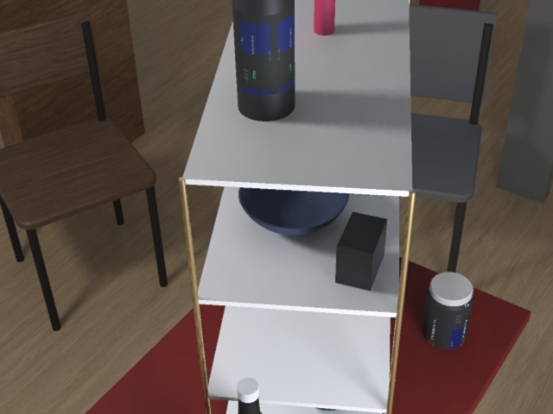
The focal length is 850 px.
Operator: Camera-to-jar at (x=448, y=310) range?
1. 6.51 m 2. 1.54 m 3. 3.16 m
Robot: 2
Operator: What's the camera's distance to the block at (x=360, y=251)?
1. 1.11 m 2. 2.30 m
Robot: 1
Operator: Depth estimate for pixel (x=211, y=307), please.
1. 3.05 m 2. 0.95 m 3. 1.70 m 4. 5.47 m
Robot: 3
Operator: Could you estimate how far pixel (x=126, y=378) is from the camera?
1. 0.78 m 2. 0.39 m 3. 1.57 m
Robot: 3
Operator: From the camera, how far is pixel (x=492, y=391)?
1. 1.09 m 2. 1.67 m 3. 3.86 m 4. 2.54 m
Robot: 4
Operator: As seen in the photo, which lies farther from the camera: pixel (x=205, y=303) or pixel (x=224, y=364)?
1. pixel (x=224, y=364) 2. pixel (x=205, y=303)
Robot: 1
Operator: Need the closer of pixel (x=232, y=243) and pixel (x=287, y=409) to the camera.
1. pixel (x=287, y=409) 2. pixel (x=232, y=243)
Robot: 2
